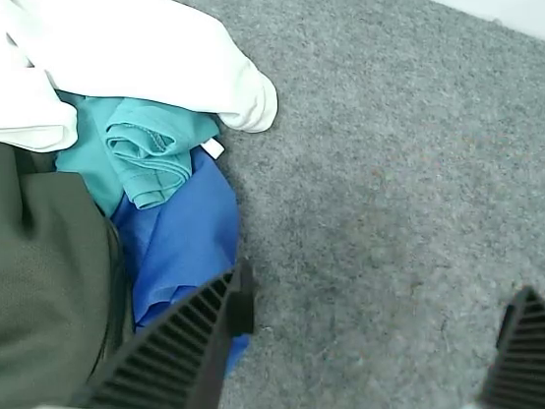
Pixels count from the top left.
Work out how far the dark shirt at x=32, y=276 is from the camera's viewpoint.
A. 0.207 meters
B. 0.327 meters
C. 0.131 meters
D. 0.083 meters
-> A
depth from camera for the teal shirt at x=132, y=151
A. 0.387 meters
B. 0.265 meters
-> B
Which is further off, the surface at x=350, y=26 or the white shirt at x=132, y=39?
A. the surface at x=350, y=26
B. the white shirt at x=132, y=39
-> A
What's the straight distance from the surface at x=129, y=0 over to the dark shirt at x=32, y=276?
A. 0.052 meters
B. 0.180 meters
C. 0.119 meters
D. 0.079 meters
-> B
What depth does the camera see the surface at x=368, y=250 at?
A. 0.208 meters
B. 0.340 meters
-> B
How far is the surface at x=384, y=316 from me, looking through this camera?
A. 0.325 meters
B. 0.068 meters
C. 0.148 meters
-> A
Quick one: depth of the surface at x=285, y=387?
A. 0.475 meters
B. 0.294 meters
C. 0.182 meters
-> B
Could you estimate how much farther the surface at x=129, y=0 is from the camera than the surface at x=153, y=292?
A. 0.168 meters
B. 0.053 meters
C. 0.078 meters
D. 0.114 meters
-> B
